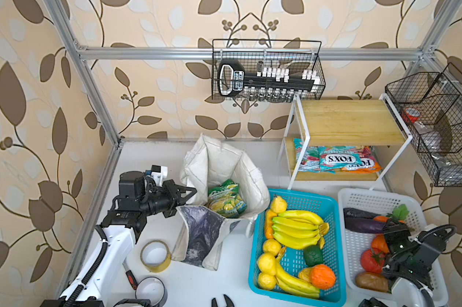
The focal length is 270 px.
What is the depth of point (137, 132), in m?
1.238
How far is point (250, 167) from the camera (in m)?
0.829
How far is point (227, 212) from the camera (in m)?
0.865
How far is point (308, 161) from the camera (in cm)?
90.1
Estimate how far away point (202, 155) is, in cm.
87.0
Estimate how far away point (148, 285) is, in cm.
84.1
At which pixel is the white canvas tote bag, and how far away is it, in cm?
(232, 192), 91.1 cm
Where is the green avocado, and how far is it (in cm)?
(313, 256), 82.8 cm
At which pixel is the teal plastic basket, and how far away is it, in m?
(325, 203), 0.912 m
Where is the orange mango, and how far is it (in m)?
(269, 213), 0.939 m
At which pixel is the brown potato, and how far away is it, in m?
(374, 281), 0.780 m
